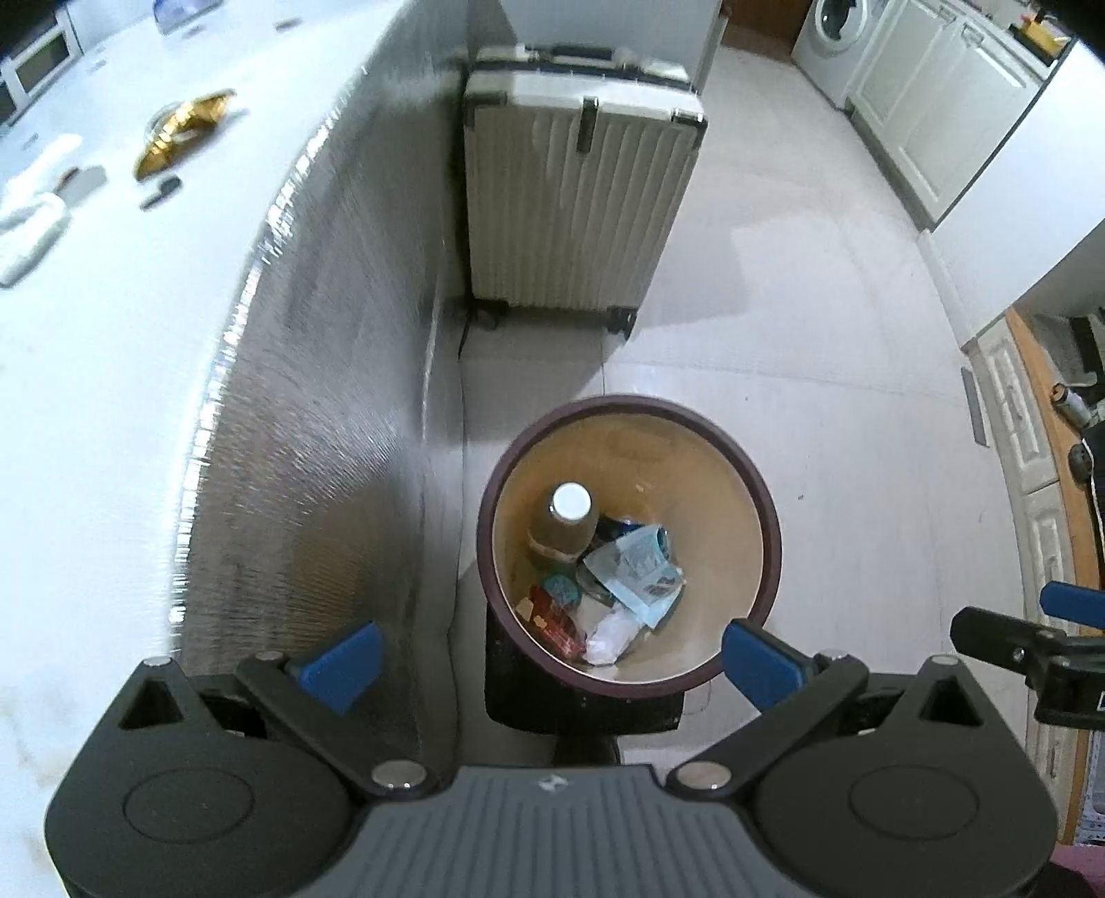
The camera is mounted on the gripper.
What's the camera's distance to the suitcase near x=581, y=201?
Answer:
Its depth is about 70.4 centimetres.
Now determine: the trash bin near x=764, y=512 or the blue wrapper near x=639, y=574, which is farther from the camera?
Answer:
the blue wrapper
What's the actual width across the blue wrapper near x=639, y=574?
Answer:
Probably around 9.5 centimetres.
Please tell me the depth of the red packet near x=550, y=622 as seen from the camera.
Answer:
Depth: 56.3 centimetres.
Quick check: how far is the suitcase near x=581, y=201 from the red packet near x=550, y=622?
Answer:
About 62.3 centimetres.
